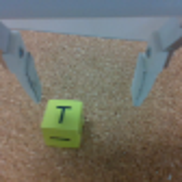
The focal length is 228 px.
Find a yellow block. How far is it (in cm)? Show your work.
Location: (65, 122)
Edges: (62, 100), (62, 146)
Size in the image = 146 - 100 = 46 px
Physical size: about 4.5 cm
Distance = focal length * physical size / size in the image = 228 * 4.5 / 46 = 22.3 cm
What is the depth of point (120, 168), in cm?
21.8
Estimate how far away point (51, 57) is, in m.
0.326
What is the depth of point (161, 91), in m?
0.283
